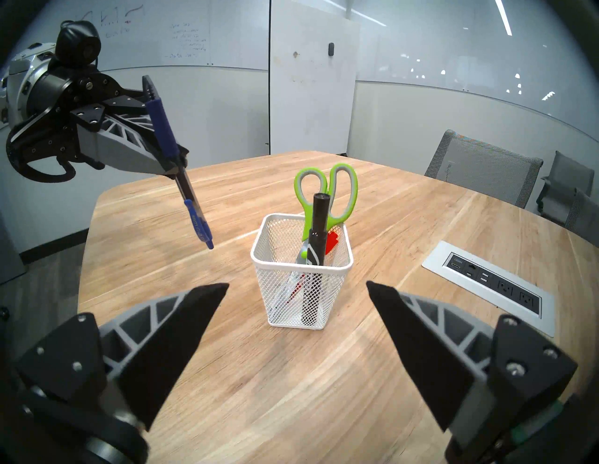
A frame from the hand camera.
> Estimate the distance between the camera and pixel (209, 223).
0.469 m
> Relative to the camera, is pixel (262, 441) farther off than pixel (437, 27)?
No
> If you stretched a string from pixel (346, 5) straight to pixel (437, 27), how long would it be?
1.157 m
> Could you estimate how far pixel (237, 308) is from the camera?
0.288 m
> How far away does pixel (173, 62) sit from the point where this was shot?
1.499 m
